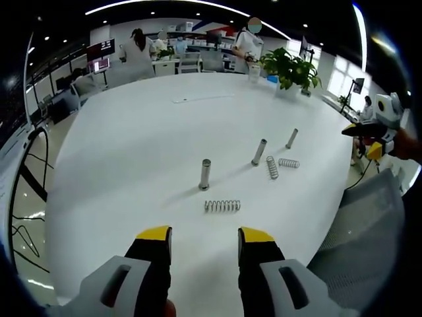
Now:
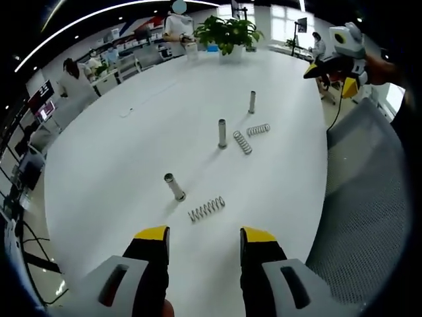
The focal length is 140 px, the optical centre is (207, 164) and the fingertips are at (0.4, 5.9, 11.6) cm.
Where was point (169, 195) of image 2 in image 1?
[195, 181]
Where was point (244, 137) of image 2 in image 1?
[275, 164]
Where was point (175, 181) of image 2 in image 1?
[209, 169]
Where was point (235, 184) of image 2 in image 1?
[254, 197]
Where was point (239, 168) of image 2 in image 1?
[262, 186]
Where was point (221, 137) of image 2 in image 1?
[257, 155]
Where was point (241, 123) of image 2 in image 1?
[275, 152]
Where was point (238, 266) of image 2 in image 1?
[237, 266]
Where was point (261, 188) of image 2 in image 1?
[274, 210]
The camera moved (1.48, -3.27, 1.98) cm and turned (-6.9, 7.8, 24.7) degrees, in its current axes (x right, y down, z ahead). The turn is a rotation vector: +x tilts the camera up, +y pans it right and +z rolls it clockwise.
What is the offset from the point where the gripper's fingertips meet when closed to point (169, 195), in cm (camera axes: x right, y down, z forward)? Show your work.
Match in image 1: (195, 181)
Lens distortion: small
Without the rotation = (195, 181) rotated by (6.9, -7.8, -24.7) degrees = (181, 172)
Parallax in y = 172 - 195 = -23 px
Pixels from centre = 172 - 164 = 8 px
Depth = (focal length * move down - pixels from centre * move ahead) / parallax = (140 * (-3.27) - 8 * 1.98) / (-23) = (-457.8 - 15.84) / (-23) = -473.64 / (-23) = 20.6 cm
Right of the camera: about -5.8 cm
Down from the camera: about 4.8 cm
Offset = (right, down, depth) - fingertips = (-5.8, 4.8, 20.6) - (0.4, 5.9, 11.6) = (-6.2, -1.1, 9.0) cm
Between the fingers? no
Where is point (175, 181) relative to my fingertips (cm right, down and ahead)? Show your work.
Match in image 1: (209, 169)
Lens distortion: small
Without the rotation = (209, 169) rotated by (6.9, -7.8, -24.7) degrees = (189, 155)
Parallax in y = 155 - 181 = -26 px
Pixels from centre = 155 - 164 = -9 px
Depth = (focal length * move down - pixels from centre * move ahead) / parallax = (140 * (-3.27) - (-9) * 1.98) / (-26) = (-457.8 - (-17.82)) / (-26) = -439.98 / (-26) = 16.9 cm
Right of the camera = (x - centre x) * depth / focal length = (175 - 207) * 16.9 / 140 = -3.9 cm
Down from the camera = (y - centre y) * depth / focal length = (181 - 164) * 16.9 / 140 = 2.1 cm
Offset = (right, down, depth) - fingertips = (-3.9, 2.1, 16.9) - (0.4, 5.9, 11.6) = (-4.3, -3.8, 5.3) cm
Between the fingers? no
